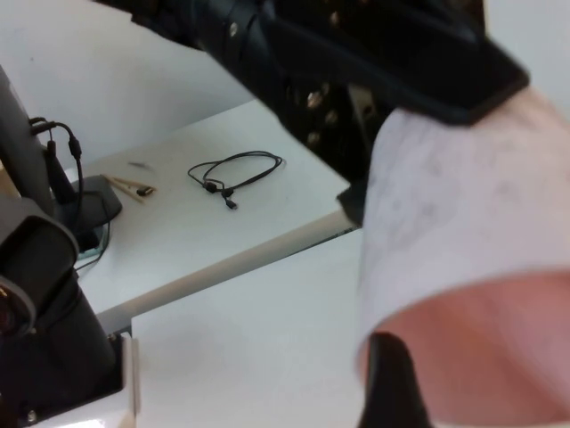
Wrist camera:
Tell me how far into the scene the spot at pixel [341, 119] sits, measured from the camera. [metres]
0.211 m.
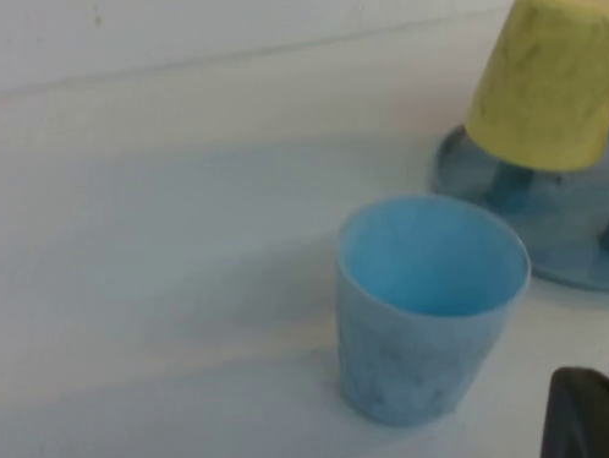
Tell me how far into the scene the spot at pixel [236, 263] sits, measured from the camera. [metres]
0.387 m.
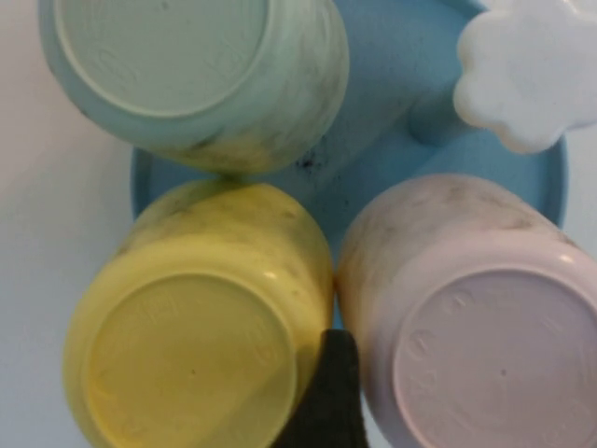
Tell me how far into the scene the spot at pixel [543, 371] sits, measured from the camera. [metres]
0.114 m.
